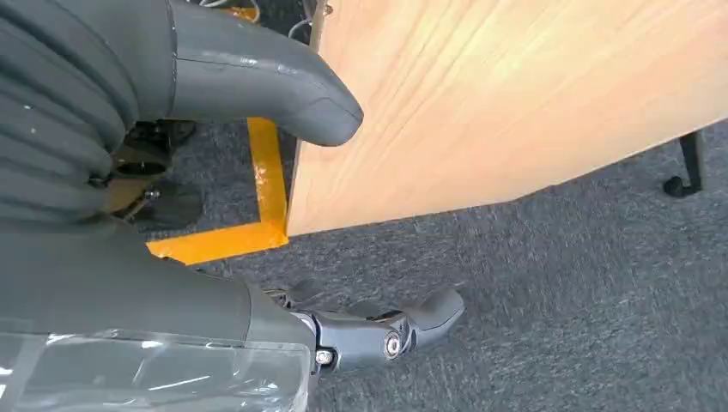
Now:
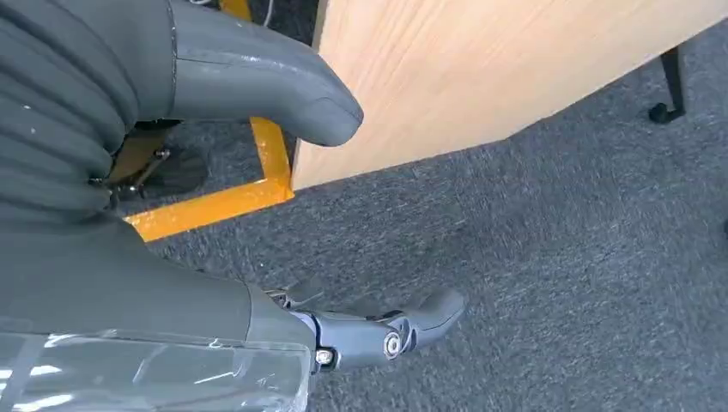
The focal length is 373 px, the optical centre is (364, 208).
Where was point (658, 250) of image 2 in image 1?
[670, 331]
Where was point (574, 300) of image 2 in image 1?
[577, 379]
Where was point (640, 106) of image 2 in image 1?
[654, 177]
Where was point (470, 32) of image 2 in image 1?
[475, 113]
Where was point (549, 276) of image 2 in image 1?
[550, 351]
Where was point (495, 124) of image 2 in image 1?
[502, 188]
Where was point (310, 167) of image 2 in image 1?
[306, 214]
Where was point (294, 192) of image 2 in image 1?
[289, 238]
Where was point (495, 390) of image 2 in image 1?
out of view
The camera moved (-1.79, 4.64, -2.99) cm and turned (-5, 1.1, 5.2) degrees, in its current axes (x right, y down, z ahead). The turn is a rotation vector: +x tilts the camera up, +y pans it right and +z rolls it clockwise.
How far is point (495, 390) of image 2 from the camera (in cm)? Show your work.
Match in image 1: out of view, so can't triangulate
Depth by eye ≈ 86.1 cm
